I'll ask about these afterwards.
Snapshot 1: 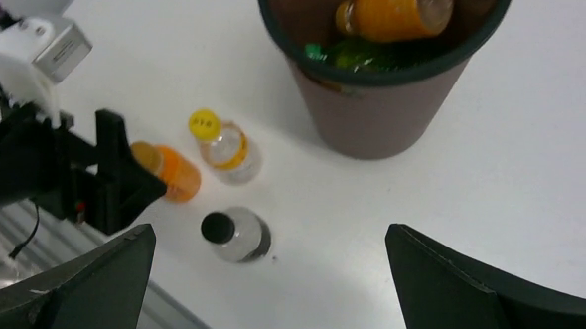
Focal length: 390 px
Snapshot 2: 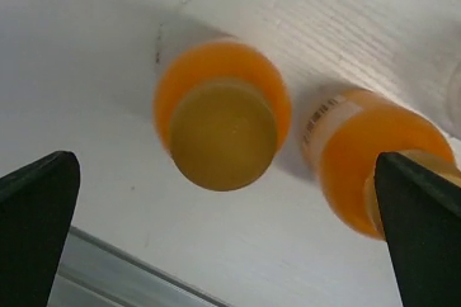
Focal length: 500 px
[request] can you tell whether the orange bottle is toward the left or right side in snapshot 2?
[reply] right
